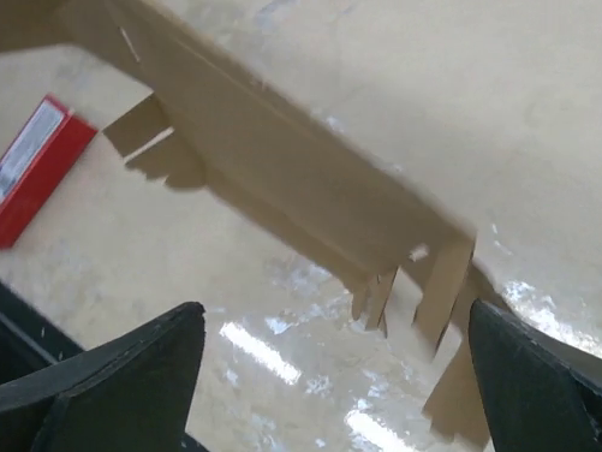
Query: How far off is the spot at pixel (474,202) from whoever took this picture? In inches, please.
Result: 16.9 in
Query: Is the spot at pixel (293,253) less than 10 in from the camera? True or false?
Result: False
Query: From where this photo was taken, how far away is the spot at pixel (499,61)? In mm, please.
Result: 452 mm
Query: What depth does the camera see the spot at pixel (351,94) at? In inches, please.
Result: 19.5 in
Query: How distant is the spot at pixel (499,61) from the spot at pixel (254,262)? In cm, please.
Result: 31.2 cm
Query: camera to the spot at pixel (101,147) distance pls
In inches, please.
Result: 23.0 in
